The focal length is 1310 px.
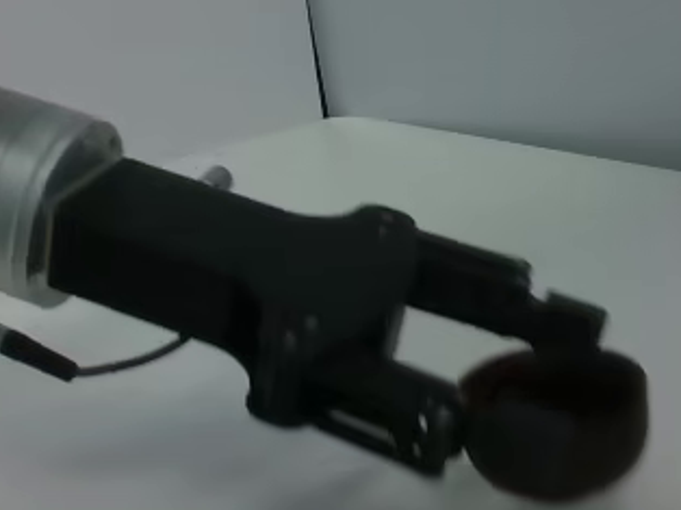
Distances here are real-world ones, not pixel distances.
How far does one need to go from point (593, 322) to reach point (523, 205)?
30.8 centimetres

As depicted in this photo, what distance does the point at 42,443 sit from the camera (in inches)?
18.84

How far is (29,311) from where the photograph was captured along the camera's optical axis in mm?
628

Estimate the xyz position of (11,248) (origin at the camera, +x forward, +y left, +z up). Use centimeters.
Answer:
(35.8, 9.0, 0.2)

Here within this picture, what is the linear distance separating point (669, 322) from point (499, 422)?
0.19 m

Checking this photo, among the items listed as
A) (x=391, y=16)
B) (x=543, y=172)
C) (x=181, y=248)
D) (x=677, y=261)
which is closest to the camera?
(x=181, y=248)

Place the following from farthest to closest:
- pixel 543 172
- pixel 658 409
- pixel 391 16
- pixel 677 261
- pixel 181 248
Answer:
pixel 391 16, pixel 543 172, pixel 677 261, pixel 658 409, pixel 181 248

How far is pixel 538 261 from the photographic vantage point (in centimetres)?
59.3

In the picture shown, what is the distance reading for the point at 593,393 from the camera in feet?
1.18

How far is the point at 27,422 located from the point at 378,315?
0.20 metres

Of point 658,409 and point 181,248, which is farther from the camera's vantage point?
point 658,409

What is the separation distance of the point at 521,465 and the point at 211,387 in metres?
0.20

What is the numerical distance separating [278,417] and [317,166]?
504 millimetres

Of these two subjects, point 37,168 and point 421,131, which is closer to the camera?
point 37,168

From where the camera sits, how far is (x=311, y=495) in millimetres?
411

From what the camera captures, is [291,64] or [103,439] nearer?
[103,439]

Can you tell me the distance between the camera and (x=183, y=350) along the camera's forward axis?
54.9 cm

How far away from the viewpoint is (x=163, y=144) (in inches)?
35.42

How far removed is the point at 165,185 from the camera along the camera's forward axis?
14.54 inches

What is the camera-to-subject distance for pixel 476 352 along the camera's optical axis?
50.1 centimetres

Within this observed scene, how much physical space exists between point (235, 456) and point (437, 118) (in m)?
0.47

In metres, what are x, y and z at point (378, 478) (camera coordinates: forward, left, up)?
(0.416, -0.012, -0.070)

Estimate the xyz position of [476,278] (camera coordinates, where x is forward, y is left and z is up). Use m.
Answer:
(0.379, -0.039, -0.007)
